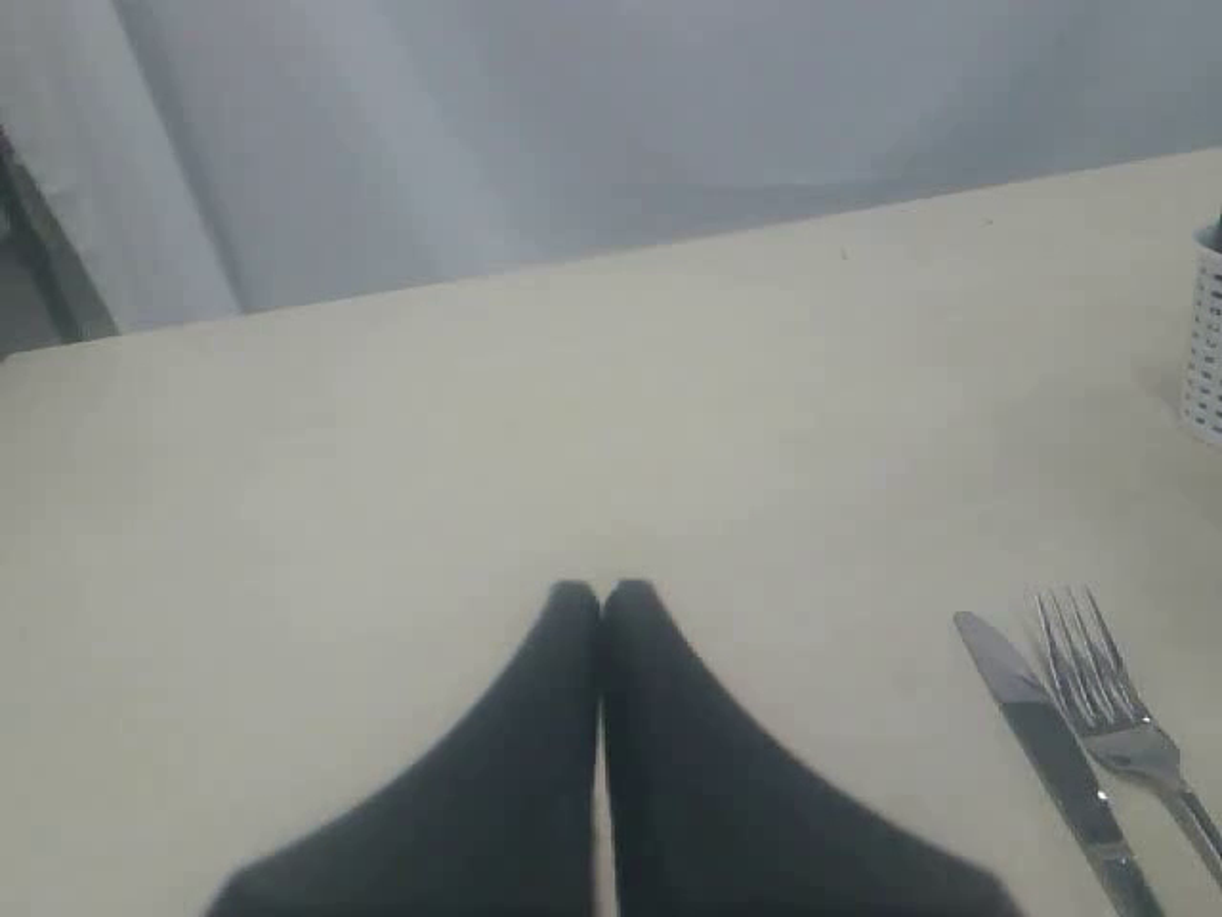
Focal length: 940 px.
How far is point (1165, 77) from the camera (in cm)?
78.9
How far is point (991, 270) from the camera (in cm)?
57.8
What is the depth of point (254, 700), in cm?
36.6
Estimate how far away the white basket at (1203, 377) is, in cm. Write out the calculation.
Actual span ≈ 8.8 cm
Edges: (1200, 232), (1200, 436)
Apparent span = 436 - 232 = 204 px
Depth = focal length · actual span / apparent span = 940 · 8.8 / 204 = 40.5 cm
